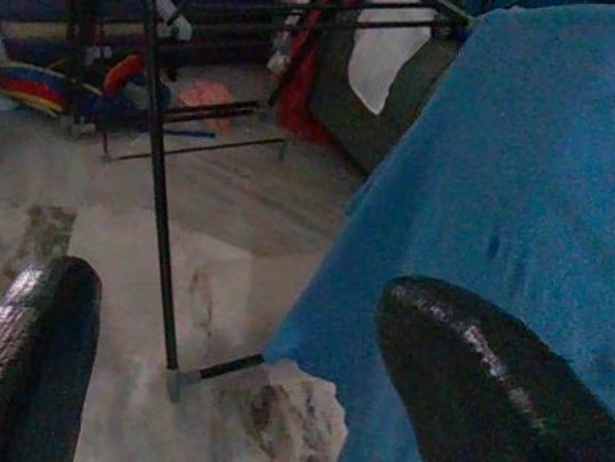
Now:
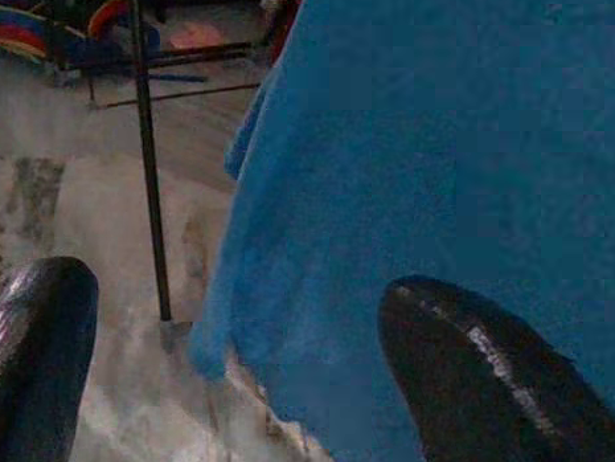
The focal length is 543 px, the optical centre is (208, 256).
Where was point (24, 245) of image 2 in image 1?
hidden
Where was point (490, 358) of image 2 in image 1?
on the gripper
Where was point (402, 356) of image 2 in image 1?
on the gripper
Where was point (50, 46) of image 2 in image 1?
[67, 102]
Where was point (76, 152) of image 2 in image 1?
[87, 202]
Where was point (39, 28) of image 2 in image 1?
[57, 84]
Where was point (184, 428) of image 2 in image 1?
out of view
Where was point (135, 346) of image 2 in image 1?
[140, 394]
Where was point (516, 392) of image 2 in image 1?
on the gripper
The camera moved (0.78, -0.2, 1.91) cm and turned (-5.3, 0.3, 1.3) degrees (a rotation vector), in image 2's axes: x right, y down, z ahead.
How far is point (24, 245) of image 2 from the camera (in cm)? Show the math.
In image 1: hidden, so can't triangulate
Depth ≈ 98.1 cm
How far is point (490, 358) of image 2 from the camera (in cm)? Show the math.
In image 1: it moves with the camera, so can't triangulate
Depth ≈ 7.2 cm
